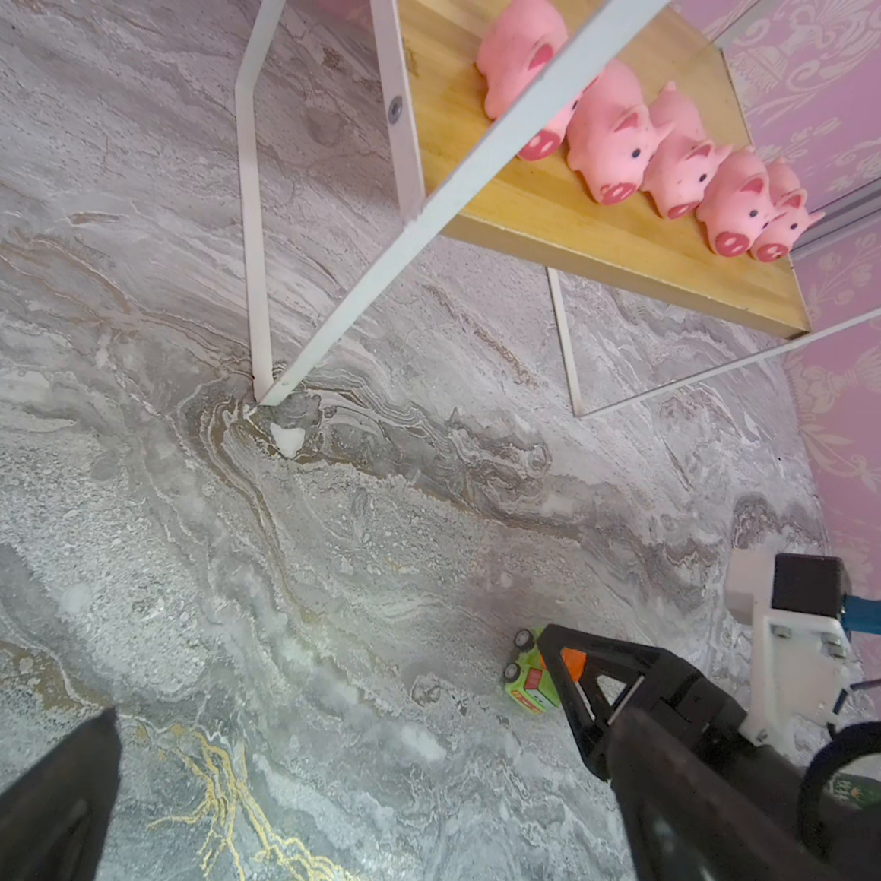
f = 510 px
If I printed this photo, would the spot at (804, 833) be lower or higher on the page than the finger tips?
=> In the photo, the spot at (804, 833) appears lower than the finger tips.
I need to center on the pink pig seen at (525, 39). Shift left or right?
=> My answer: right.
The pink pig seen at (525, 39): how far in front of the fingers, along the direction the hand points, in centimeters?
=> Close to 14.1 centimeters.
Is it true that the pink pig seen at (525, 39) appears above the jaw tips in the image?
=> Yes.
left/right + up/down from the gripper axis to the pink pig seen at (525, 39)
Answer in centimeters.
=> Go 5.2 centimeters to the right and 12.4 centimeters up.
